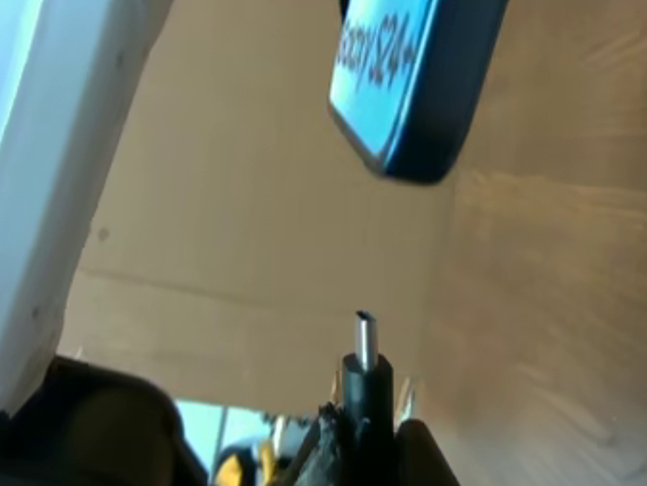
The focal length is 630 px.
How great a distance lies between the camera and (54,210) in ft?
0.709

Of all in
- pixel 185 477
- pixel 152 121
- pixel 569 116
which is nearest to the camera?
pixel 185 477

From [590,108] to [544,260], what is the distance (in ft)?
0.455

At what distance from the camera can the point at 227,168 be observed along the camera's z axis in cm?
80.7

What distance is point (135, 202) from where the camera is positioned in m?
0.801

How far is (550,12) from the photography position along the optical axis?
61.8cm

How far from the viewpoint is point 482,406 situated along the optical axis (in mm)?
631

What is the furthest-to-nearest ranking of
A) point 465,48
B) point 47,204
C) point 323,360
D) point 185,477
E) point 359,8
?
point 323,360 → point 185,477 → point 47,204 → point 359,8 → point 465,48

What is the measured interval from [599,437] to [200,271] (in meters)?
0.541

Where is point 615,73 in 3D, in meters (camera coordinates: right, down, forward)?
(0.234, -0.135, 0.471)

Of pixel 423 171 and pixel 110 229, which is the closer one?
pixel 423 171

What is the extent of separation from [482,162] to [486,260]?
13.4cm

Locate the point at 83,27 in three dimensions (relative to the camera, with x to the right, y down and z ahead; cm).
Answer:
(-7.4, -6.7, 20.1)

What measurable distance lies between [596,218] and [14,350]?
402mm

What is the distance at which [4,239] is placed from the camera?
213mm

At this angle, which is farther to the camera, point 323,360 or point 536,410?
point 323,360

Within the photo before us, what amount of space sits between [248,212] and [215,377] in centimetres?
22.3

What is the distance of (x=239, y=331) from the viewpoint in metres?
0.840

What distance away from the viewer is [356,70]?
10.0cm

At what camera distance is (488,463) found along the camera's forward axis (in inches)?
23.53

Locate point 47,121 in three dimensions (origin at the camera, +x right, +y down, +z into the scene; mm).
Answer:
(-87, -39, 207)

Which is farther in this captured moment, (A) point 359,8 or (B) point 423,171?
(A) point 359,8
